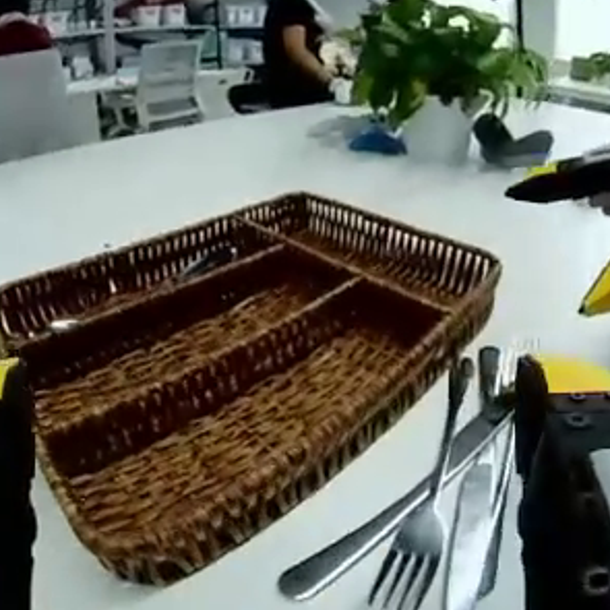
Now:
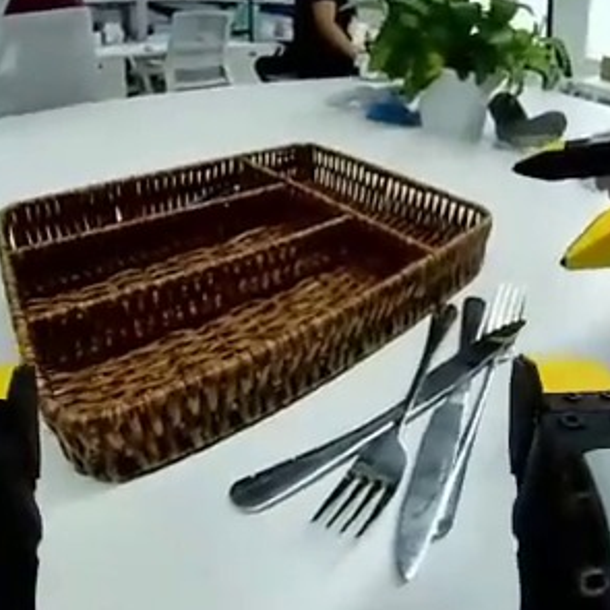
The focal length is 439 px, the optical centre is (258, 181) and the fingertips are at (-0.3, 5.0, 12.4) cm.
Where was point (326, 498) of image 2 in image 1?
[375, 577]
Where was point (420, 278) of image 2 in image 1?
[440, 341]
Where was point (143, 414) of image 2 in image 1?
[187, 532]
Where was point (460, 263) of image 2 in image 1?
[473, 315]
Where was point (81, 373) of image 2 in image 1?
[102, 473]
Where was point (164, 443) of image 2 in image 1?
[206, 546]
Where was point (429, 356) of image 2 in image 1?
[453, 417]
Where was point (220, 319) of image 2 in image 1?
[237, 401]
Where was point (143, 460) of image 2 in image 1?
[186, 563]
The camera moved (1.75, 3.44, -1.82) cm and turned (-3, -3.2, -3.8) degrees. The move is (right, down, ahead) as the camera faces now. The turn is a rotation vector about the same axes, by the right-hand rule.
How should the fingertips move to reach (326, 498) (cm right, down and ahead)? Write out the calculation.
Same point in image 1: (375, 577)
Lens distortion: too large to triangulate
Depth by eye ≈ 16.0 cm
Right of the camera ≈ 3.1 cm
Down from the camera ≈ 14.4 cm
Offset = (right, down, depth) - fingertips = (3.1, 14.4, 16.0) - (-0.3, 5.0, 12.4) = (3.4, 9.4, 3.6) cm
Between the fingers? no
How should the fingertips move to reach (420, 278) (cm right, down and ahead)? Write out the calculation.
Same point in image 1: (440, 341)
Lens distortion: too large to triangulate
Depth by eye ≈ 26.4 cm
Right of the camera ≈ 10.4 cm
Down from the camera ≈ 6.2 cm
Offset = (right, down, depth) - fingertips = (10.4, 6.2, 26.4) - (-0.3, 5.0, 12.4) = (10.7, 1.2, 14.0) cm
Between the fingers? no
